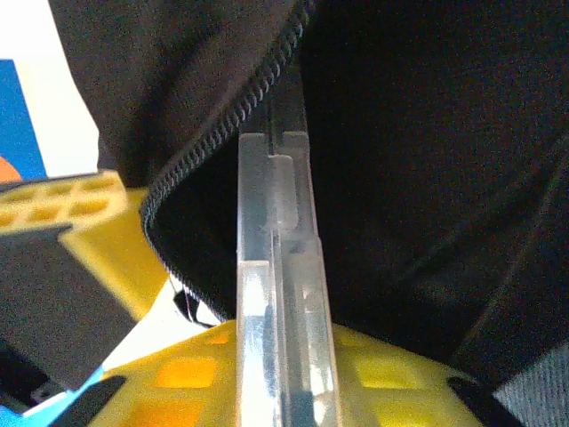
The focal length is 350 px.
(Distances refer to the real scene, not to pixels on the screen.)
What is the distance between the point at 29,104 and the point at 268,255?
61.6cm

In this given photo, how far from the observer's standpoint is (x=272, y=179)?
0.266 ft

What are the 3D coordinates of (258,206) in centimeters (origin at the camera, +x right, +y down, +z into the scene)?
(-0.5, -0.1, 7.9)

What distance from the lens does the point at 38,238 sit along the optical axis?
8.7 cm

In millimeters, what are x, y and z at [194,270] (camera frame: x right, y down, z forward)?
(-27, 18, 106)

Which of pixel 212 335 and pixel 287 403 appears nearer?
pixel 287 403

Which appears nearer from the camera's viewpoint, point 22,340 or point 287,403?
point 287,403

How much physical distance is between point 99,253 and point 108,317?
0.020 metres

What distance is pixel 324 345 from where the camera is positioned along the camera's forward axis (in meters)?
0.066

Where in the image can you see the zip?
(240, 112)

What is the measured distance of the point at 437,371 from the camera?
67 mm

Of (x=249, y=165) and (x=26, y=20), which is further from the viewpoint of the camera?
(x=26, y=20)

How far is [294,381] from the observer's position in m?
0.063

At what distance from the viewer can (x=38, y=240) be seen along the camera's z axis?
0.282 feet

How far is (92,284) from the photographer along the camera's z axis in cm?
9.3

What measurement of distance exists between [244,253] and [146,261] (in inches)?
1.73

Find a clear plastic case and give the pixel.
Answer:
(276, 222)

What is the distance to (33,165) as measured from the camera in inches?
21.33

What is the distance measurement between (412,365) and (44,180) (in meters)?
0.132
